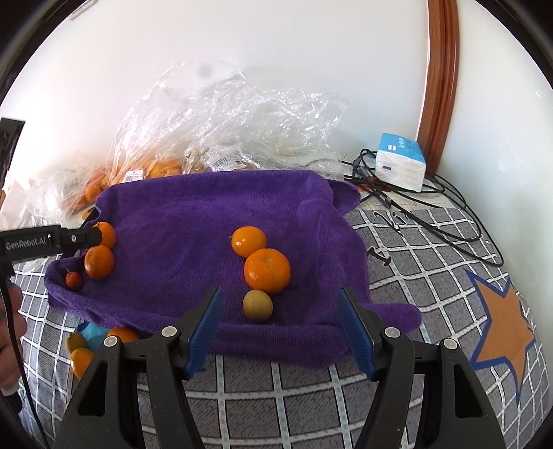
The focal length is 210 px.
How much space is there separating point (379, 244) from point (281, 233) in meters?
0.11

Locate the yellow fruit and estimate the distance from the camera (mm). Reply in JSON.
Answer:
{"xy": [258, 305], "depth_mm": 153}

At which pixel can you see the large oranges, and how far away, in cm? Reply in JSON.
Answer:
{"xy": [99, 261], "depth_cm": 16.9}

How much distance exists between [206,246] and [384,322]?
18.2 centimetres

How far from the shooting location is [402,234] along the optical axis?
0.23 meters

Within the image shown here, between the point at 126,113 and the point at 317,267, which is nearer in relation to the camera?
the point at 317,267

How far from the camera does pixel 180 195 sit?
0.28 meters

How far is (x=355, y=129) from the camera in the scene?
0.40 m

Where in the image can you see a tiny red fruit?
(73,279)

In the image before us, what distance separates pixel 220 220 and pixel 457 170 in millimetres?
504

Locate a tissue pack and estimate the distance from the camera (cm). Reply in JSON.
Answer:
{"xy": [401, 166], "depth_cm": 29.5}

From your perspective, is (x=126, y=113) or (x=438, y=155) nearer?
(x=126, y=113)

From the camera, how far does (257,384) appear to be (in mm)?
127

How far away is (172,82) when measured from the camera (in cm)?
28.6

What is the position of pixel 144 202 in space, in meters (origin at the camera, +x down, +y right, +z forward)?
(-0.050, -0.207, 0.272)

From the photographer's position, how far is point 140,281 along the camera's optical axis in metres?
0.18

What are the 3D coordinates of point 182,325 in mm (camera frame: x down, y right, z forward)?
(37, -41, 76)

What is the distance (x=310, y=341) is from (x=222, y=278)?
0.10 metres

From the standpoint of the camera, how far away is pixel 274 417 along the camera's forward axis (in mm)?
108

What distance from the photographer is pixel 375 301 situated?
0.17 metres

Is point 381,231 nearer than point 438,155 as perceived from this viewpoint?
Yes
